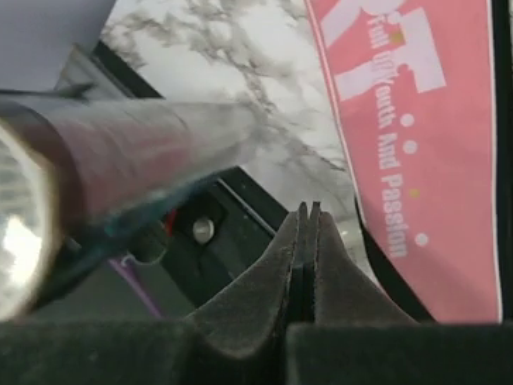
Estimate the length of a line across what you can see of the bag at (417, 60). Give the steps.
Physical size ≈ 17.2 cm
Endpoints: (325, 72), (509, 50)
Apparent size = √((509 − 325)² + (72 − 50)²) = 185 px
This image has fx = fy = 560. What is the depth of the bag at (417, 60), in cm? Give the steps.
Distance = focal length × physical size ÷ apparent size = 560 × 17.2 ÷ 185 = 52.1 cm
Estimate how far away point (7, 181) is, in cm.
13.9
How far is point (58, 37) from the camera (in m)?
0.773
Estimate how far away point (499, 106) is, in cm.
44.4
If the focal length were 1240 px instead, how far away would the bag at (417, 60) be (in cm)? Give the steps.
Distance = focal length × physical size ÷ apparent size = 1240 × 17.2 ÷ 185 = 115.3 cm
